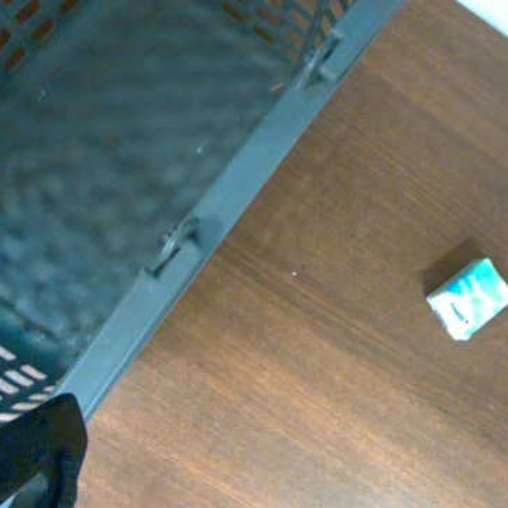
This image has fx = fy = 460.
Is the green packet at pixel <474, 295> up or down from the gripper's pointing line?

down

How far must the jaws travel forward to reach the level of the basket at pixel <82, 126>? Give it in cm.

36.1

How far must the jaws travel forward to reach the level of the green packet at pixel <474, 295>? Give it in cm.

32.5

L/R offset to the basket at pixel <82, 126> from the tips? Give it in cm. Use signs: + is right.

-21.6

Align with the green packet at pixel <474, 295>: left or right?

right

